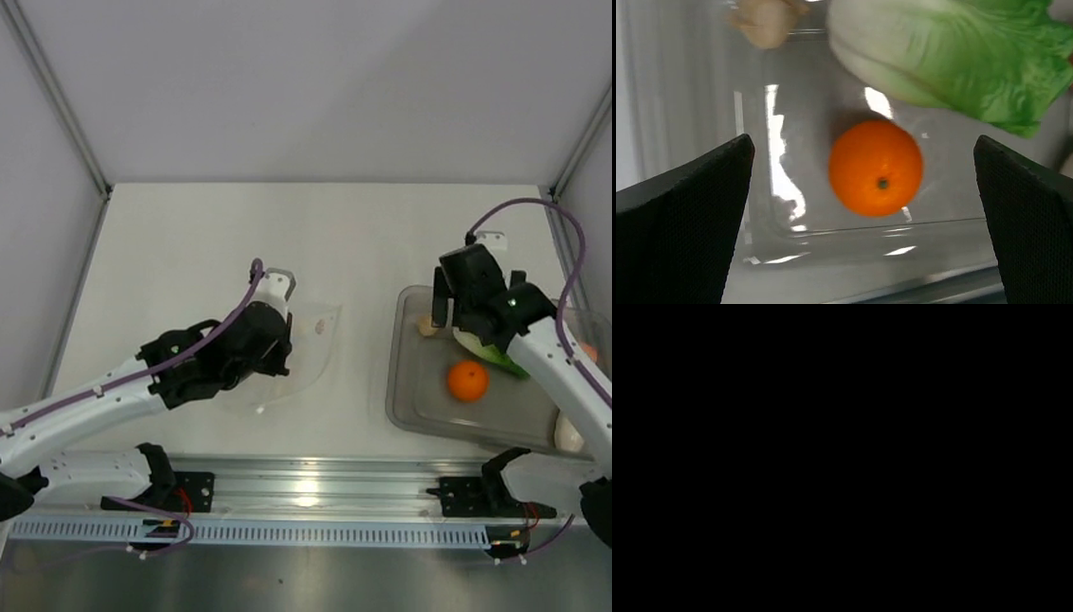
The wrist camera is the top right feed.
Would the orange located at (877, 167) go between two walls 10 cm apart?
yep
What's the straight distance from the lettuce located at (944, 44) over to the tray located at (680, 77)? Reply in plain English.
The vector from the lettuce located at (944, 44) to the tray located at (680, 77) has a length of 22.5 cm.
